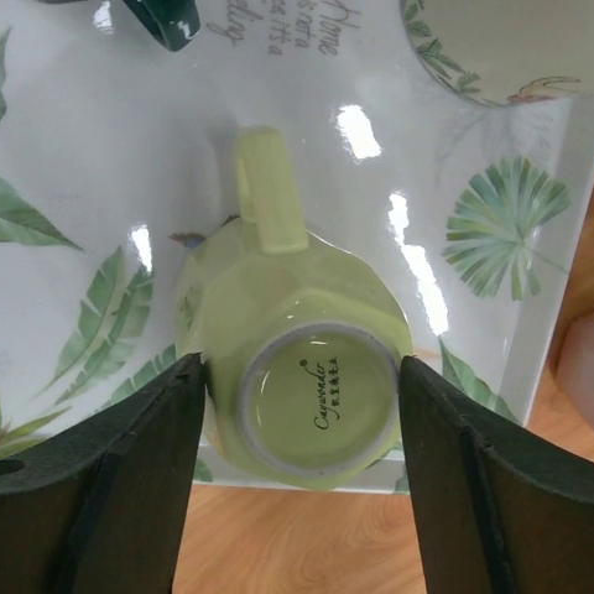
**Question:** Suppose the handle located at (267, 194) was accidentally set down in the dark teal mug's spot. To return it, should it go left or right in this view?
**Answer:** Right

**Question:** If this photo were rotated 90 degrees clockwise, would the handle be below or above the dark teal mug?
**Answer:** Below

**Question:** When the leaf-print tray located at (53, 130) is dragged toward the photo's centre, which side of it leads, left or right?
**Answer:** Right

